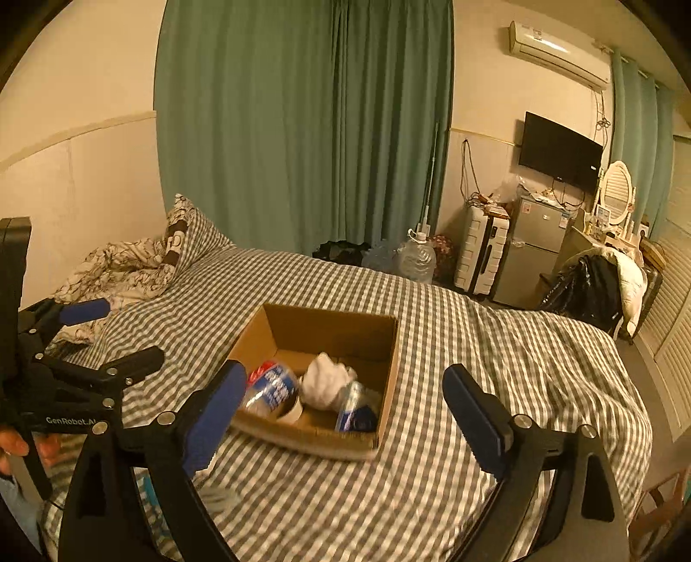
Identify whichever of the surface at (326, 100) and the surface at (269, 400) lies farther from the camera.
the surface at (326, 100)
please estimate depth for the surface at (348, 164)
roughly 6.8 ft
Is the distance from the camera to the surface at (419, 110) smaller than the distance from the camera to the surface at (362, 165)?
yes
What is the distance between the camera and the surface at (477, 158)?
roughly 5.5 ft
How much distance separates the camera from the surface at (297, 117)?
roughly 4.7 ft
I need the actual distance from the surface at (419, 110) to the surface at (477, 158), not the on-screen one.
roughly 1.9 ft
